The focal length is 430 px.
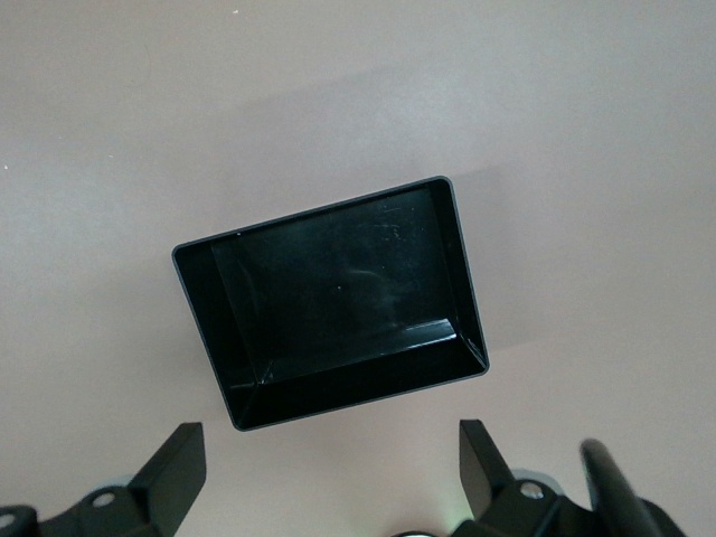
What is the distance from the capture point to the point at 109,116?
54.4cm

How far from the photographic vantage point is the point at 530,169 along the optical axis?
554mm

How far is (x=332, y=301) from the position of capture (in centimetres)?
59.6

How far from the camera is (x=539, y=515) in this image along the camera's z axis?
95mm

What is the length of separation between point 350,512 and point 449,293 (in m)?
0.383

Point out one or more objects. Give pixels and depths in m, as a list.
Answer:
- box (335, 302): 0.596 m

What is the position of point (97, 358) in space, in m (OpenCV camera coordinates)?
(-0.379, 0.127, 0.619)

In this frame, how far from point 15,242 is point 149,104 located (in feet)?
0.879

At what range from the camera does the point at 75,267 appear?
1.932 feet

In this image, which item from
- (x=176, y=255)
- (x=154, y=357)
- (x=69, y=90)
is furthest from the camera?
(x=154, y=357)

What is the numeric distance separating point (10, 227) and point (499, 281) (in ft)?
2.176

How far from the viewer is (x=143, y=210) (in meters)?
0.571

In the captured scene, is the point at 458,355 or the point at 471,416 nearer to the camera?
the point at 458,355

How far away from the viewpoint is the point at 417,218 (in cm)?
56.8

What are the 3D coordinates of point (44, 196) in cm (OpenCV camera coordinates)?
(-41.9, -9.8, 56.7)

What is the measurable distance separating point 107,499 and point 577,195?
59.2 cm

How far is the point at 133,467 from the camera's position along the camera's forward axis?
2.157 ft

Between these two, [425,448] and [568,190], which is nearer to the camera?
[568,190]
